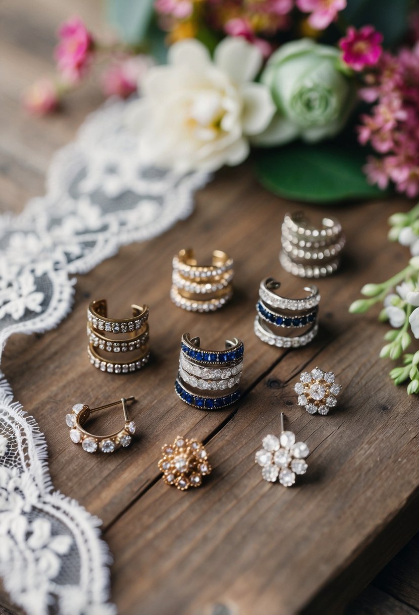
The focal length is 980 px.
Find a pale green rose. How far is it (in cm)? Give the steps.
Position in the image: (307, 93)
Edges: (295, 138), (316, 43)
Apparent size = √((316 - 295)² + (138 - 43)²) = 97 px
Actual size ≈ 2.5 cm
Depth = focal length × actual size / apparent size = 980 × 2.5 / 97 = 25.3 cm
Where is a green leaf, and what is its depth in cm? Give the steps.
Position in the image: (314, 172)
Edges: (255, 166), (381, 190)
Apparent size = √((381 - 255)² + (190 - 166)²) = 128 px
Actual size ≈ 3.5 cm
Depth = focal length × actual size / apparent size = 980 × 3.5 / 128 = 26.8 cm
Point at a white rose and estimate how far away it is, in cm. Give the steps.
Position in the image: (201, 105)
Edges: (142, 155), (262, 57)
Apparent size = √((262 - 142)² + (155 - 57)²) = 155 px
Actual size ≈ 4.1 cm
Depth = focal length × actual size / apparent size = 980 × 4.1 / 155 = 25.9 cm
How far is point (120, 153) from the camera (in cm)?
28.0
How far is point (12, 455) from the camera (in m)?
0.211
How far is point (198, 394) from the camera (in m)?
0.224
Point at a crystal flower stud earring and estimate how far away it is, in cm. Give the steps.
Position in the image: (282, 457)
Edges: (281, 484), (283, 412)
Apparent size = √((283 - 281)² + (484 - 412)²) = 72 px
Actual size ≈ 1.5 cm
Depth = focal length × actual size / apparent size = 980 × 1.5 / 72 = 20.4 cm
